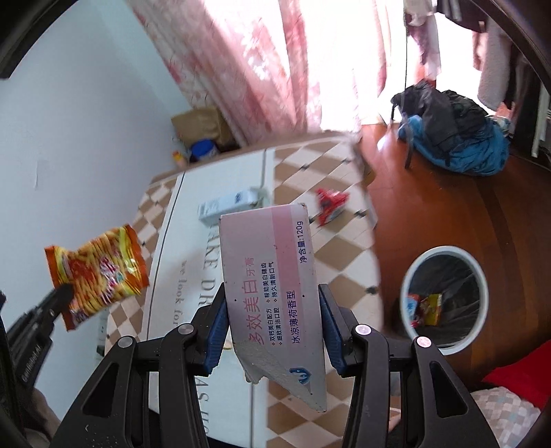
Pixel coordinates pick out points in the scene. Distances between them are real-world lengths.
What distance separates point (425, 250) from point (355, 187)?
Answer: approximately 53.7 cm
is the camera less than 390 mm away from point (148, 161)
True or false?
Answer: false
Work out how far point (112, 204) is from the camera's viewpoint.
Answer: approximately 68.9 cm
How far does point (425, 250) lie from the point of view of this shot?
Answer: approximately 64.3 cm
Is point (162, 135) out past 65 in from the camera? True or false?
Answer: false
